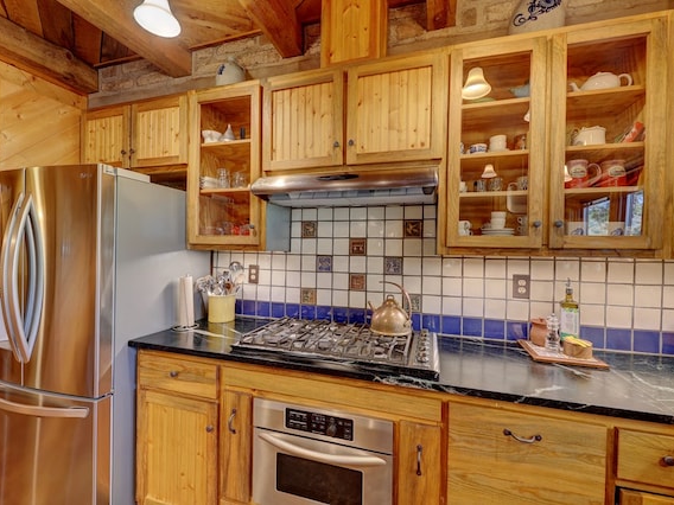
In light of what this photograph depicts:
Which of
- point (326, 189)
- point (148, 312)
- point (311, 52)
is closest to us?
point (326, 189)

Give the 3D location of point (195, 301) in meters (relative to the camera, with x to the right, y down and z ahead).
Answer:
(-0.84, 0.29, 1.92)

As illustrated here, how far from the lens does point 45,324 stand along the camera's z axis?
1.47 m

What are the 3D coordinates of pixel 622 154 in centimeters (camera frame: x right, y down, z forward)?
(112, -39, 121)

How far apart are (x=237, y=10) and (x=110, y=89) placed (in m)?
1.29

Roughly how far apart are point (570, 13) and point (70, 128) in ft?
9.44

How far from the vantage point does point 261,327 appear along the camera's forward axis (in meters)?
1.67

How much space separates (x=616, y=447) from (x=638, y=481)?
0.10 metres

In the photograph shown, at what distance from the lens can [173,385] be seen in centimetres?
146

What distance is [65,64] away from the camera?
7.42 ft

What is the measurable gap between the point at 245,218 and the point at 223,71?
86cm

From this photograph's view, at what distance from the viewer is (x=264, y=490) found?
1310 millimetres

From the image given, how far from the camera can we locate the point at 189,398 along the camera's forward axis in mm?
1435

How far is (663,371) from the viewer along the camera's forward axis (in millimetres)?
1181

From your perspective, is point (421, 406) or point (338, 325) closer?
point (421, 406)

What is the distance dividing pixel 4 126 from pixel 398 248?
2261 millimetres

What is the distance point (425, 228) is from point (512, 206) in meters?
0.45

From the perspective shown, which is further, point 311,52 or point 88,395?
point 311,52

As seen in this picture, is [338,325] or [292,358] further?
[338,325]

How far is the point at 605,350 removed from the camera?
1417 millimetres

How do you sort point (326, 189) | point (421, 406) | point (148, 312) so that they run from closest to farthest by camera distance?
point (421, 406)
point (326, 189)
point (148, 312)

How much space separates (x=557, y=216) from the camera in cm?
121

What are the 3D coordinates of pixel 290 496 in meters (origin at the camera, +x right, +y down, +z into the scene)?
(-0.18, 0.97, 1.27)
